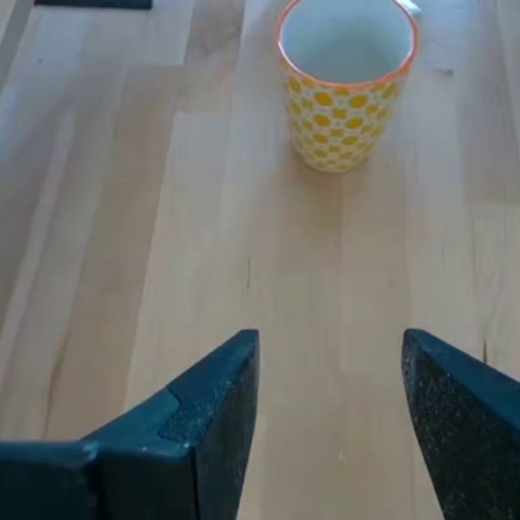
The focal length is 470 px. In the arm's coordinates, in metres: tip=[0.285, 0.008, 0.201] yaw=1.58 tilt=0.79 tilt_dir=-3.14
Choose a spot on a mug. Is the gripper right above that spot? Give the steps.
Mug: pixel (347, 38)
Spot straight below the gripper: (303, 433)
Gap right in the picture ≈ 0.032 m
Gap up in the picture ≈ 0.248 m
Picture right, in the arm's axes = (cos(yaw), sin(yaw)) = (cos(1.58), sin(1.58)) = (-0.009, 1.000)
Picture up, in the arm's axes = (-sin(yaw), cos(yaw)) = (-1.000, -0.009)
Move = gap right × picture right + gap up × picture up = 0.032 × (-0.009, 1.000) + 0.248 × (-1.000, -0.009) = (-0.248, 0.030) m
Goal = tip + move = (0.285, 0.008) + (-0.248, 0.030) = (0.037, 0.038) m
Distance to move = √((-0.248)² + 0.030²) = 0.250 m
Lined up (within 0.02 m)? 0.250 ≥ 0.02, so no
